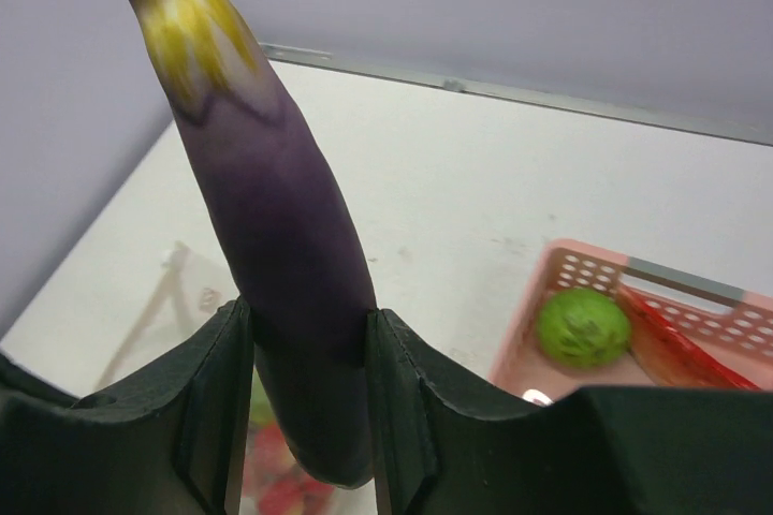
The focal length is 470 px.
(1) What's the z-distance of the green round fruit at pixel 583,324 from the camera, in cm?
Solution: 38.8 centimeters.
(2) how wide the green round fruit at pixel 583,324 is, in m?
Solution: 0.076 meters.
